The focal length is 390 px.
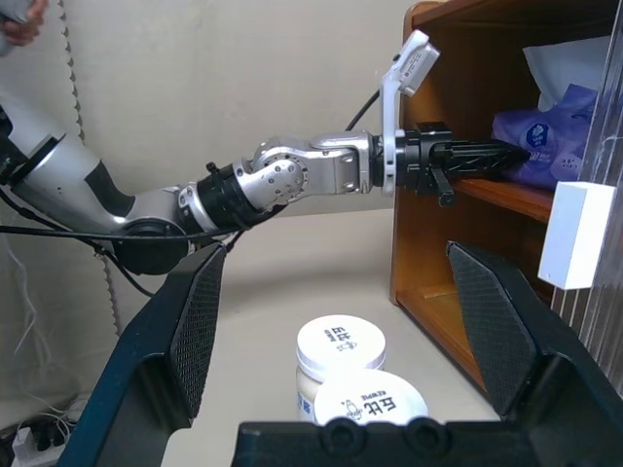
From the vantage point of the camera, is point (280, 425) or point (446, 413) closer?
point (280, 425)

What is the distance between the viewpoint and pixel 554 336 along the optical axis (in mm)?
69

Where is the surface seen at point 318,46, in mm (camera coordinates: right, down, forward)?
(28, -425, 872)

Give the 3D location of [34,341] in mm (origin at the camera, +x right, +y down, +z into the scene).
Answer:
(-693, 280, 964)

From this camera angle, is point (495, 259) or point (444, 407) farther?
point (444, 407)

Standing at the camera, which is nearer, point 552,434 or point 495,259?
point 552,434

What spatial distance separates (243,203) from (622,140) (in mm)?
268

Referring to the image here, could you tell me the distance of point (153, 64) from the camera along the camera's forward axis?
2.779 feet

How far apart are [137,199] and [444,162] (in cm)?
28.0

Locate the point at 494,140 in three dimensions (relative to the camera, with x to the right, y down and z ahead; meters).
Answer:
(0.157, -0.076, 0.317)

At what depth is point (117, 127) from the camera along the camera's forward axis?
2.877 feet

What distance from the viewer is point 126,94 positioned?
0.860 metres

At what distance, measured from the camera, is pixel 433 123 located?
33.3 cm

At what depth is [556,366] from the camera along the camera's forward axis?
2.63 inches

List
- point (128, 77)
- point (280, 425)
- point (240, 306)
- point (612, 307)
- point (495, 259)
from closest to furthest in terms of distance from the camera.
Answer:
point (280, 425)
point (495, 259)
point (612, 307)
point (240, 306)
point (128, 77)

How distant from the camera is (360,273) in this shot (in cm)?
50.1

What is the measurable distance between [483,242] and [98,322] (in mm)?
966

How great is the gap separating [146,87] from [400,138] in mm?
743

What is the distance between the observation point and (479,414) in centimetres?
28.5

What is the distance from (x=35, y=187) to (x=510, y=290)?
348 millimetres

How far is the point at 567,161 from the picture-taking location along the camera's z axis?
26.2cm

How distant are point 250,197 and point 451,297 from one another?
0.776 feet

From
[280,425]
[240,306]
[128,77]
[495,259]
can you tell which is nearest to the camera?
[280,425]
